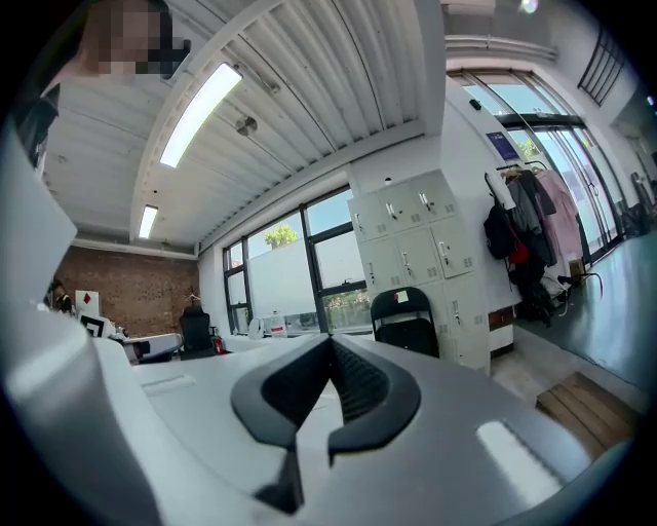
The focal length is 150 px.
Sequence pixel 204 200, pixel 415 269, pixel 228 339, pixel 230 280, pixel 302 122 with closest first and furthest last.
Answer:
pixel 415 269
pixel 302 122
pixel 204 200
pixel 228 339
pixel 230 280

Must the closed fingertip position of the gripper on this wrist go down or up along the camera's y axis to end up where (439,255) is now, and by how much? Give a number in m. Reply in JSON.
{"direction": "up", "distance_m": 0.071}

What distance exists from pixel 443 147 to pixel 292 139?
6.164 ft

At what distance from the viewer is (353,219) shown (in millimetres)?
1341

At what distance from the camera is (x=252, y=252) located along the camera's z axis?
10.008ft

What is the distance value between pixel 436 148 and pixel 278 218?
2701mm

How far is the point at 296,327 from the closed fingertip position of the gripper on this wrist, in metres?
2.57

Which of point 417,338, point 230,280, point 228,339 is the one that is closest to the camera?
point 417,338

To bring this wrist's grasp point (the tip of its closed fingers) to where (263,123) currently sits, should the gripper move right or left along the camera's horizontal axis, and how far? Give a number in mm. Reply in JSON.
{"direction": "left", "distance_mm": 742}

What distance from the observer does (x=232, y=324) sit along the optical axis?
10.191 ft

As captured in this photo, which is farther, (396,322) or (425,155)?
(425,155)

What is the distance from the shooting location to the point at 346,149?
186.9cm

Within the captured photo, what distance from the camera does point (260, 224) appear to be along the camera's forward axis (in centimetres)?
284.1

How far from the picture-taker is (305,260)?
7.886 feet

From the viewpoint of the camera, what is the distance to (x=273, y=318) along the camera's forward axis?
91.65 inches

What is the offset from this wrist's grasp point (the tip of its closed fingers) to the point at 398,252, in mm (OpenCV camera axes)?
(525, -97, 1047)

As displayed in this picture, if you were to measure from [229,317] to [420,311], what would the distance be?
3.88 m

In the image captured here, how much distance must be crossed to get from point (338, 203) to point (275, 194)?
1031 millimetres

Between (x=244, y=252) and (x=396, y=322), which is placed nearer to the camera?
(x=396, y=322)

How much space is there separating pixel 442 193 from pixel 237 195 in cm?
285.7

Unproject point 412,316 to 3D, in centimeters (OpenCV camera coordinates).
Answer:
(60.0, 44.6, 105.0)

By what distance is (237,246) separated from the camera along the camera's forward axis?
3.29m

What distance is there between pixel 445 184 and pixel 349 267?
4.774 feet

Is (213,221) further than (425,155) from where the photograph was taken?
Yes

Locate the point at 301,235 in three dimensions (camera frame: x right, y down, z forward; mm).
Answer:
(-518, -366, 2521)

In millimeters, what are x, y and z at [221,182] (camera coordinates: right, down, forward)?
(-1668, -1131, 1892)

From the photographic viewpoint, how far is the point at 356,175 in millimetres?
1897
